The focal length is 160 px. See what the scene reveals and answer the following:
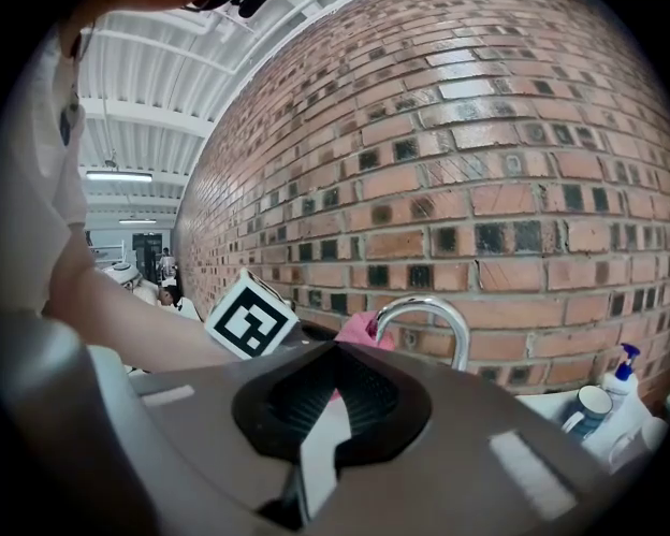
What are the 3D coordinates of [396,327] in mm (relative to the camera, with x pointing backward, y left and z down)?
(-298, -121, 117)

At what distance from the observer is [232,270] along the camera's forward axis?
0.736 metres

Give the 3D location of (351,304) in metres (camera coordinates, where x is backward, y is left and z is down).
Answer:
(-0.354, -0.037, 0.081)

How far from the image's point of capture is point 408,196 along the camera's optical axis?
0.263 meters

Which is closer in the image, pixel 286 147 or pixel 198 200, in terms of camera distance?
pixel 286 147

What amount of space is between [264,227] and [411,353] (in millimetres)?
563

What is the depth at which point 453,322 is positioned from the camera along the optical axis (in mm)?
172

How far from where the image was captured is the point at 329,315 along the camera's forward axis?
39.5 cm

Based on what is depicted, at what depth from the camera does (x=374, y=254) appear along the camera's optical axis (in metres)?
0.313

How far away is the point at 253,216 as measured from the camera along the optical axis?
571 millimetres

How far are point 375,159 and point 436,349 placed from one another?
0.391 m

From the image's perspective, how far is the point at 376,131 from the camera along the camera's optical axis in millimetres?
278

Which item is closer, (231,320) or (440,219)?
(231,320)

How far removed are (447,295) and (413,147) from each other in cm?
27.7

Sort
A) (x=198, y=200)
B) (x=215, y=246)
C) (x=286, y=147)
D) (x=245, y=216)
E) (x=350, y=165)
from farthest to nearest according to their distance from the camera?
1. (x=198, y=200)
2. (x=215, y=246)
3. (x=245, y=216)
4. (x=286, y=147)
5. (x=350, y=165)

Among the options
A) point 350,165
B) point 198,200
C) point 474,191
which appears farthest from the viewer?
point 198,200

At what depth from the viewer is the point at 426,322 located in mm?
264

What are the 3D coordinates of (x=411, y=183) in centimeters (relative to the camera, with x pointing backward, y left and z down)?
(-25.7, -13.9, -15.3)

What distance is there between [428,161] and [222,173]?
1127 mm

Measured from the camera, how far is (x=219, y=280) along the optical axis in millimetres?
892

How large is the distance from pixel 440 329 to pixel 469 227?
0.181 meters

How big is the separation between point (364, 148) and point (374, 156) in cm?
3.3

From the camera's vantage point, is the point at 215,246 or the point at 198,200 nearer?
the point at 215,246
